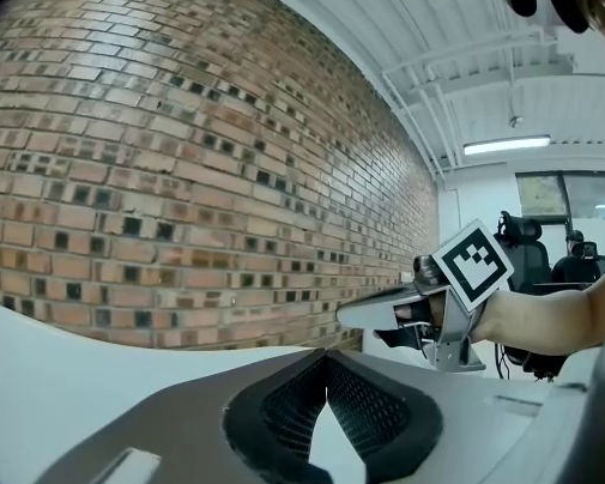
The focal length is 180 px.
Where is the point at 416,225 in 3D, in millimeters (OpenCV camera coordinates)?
(1182, -182, 1684)

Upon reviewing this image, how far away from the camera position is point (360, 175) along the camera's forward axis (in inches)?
39.65

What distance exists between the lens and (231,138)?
0.54 metres

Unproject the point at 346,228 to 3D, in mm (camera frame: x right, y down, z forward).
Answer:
(225, -72, 904)

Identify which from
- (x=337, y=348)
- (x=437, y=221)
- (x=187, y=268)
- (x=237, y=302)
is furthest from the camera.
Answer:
(x=437, y=221)

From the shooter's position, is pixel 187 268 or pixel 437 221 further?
pixel 437 221

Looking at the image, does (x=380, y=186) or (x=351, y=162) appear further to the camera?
(x=380, y=186)

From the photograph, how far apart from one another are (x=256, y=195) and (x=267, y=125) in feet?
0.95

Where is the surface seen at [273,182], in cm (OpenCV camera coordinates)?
(-10.5, -21.5, 64.3)

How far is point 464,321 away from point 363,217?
3.096ft

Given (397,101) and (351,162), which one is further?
(397,101)

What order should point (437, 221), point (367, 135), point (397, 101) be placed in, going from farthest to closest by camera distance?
point (437, 221) → point (397, 101) → point (367, 135)

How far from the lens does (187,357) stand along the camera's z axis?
0.39m

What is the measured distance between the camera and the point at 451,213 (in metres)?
2.48

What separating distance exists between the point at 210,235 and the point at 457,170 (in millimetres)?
3752

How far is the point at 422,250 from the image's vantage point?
1812mm

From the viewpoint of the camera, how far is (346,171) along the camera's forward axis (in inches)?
36.45

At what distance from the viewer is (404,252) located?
1421mm

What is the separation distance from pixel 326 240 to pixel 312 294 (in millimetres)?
247

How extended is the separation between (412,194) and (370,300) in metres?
1.91

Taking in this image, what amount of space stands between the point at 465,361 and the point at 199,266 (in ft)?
1.92

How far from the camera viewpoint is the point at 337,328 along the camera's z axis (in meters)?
0.83

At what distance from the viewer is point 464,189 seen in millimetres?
2351
